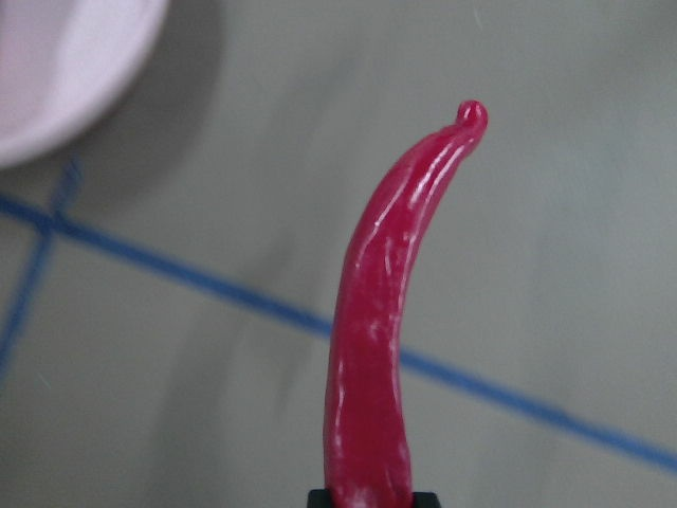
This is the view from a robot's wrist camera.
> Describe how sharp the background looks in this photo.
The background is blurry and out of focus.
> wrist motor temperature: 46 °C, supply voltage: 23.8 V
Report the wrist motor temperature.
46 °C
> Is point 623,41 in front of point 63,296, as seen from the camera? Answer yes or no.
No
> Does the camera see the chili located at 380,349 from a shorter distance than point 567,164? Answer yes or no.
Yes
> If I'm looking through this camera, how far away is point 465,481?
About 10.7 inches
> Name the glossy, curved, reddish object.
A red chili pepper
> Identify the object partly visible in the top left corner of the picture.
It is a pale pink, round-edged dish, such as a bowl or plate.
> Next, the distance between point 465,481 and the chili located at 380,349.
About 7.2 inches
